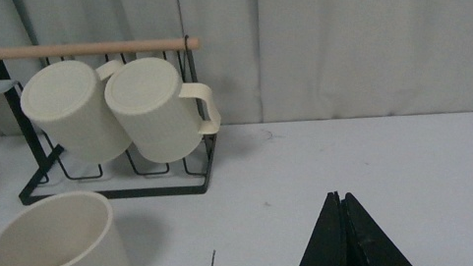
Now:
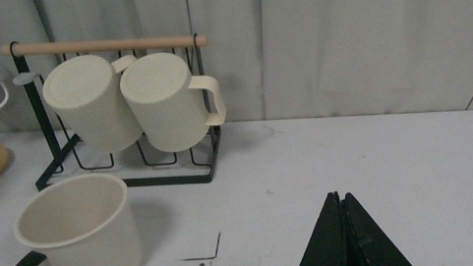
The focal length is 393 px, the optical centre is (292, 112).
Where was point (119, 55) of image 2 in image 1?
[106, 59]
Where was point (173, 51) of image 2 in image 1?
[164, 54]
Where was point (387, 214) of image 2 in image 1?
[393, 229]
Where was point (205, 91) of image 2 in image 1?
[197, 100]
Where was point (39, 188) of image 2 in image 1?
[23, 202]
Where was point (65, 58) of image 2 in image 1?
[48, 62]
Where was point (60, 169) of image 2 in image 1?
[45, 179]
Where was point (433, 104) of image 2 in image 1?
[439, 106]
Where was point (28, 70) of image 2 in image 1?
[7, 75]
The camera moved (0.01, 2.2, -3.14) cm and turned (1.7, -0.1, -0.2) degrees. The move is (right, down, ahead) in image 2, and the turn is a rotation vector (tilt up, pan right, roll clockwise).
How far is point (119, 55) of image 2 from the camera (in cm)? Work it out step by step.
In image 1: (106, 59)
Lens distortion: small
Corrected for the turn = (106, 59) rotated by (-1.7, 0.1, 0.2) degrees = (108, 70)
Disparity in y = 70 − 55 = 15 px
Pixels from centre = 70 − 112 = -42 px
Depth = (focal length × move down − pixels from centre × move ahead) / disparity = (393 × 2.2 − (-42) × (-3.14)) / 15 = (864.6 − 131.88) / 15 = 732.72 / 15 = 48.8 cm
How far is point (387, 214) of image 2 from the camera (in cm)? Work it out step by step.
In image 1: (393, 229)
Lens distortion: small
Corrected for the turn = (393, 229) rotated by (-1.7, 0.1, 0.2) degrees = (394, 242)
Disparity in y = 242 − 214 = 28 px
Pixels from centre = 242 − 112 = 130 px
Depth = (focal length × move down − pixels from centre × move ahead) / disparity = (393 × 2.2 − 130 × (-3.14)) / 28 = (864.6 − (-408.2)) / 28 = 1272.8 / 28 = 45.5 cm
